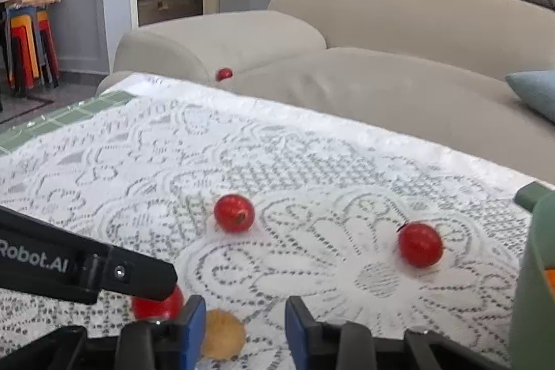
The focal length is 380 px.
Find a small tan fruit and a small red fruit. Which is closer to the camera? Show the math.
Small tan fruit: pixel (224, 341), depth ≈ 18.0 cm
Small red fruit: pixel (419, 242), depth ≈ 23.9 cm
Comparison: 18.0 < 23.9
Answer: small tan fruit
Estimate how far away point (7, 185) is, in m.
0.349
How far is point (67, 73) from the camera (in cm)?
239.1
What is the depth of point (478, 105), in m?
0.555
